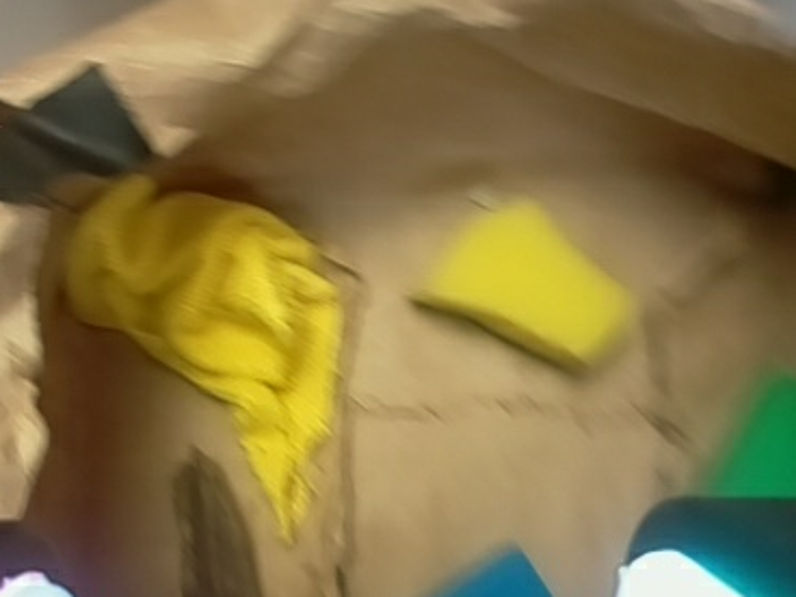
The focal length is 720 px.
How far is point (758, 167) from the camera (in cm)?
22.8
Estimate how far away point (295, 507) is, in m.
0.22
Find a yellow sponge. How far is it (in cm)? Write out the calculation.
Position in the image: (533, 284)
Endpoints: (508, 342), (558, 230)
Size in the image = sqrt((558 - 508)**2 + (342 - 230)**2) = 123 px
Physical size ~ 3.8 cm
Depth = focal length * physical size / size in the image = 720 * 3.8 / 123 = 22.2 cm
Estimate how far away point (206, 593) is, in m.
0.22
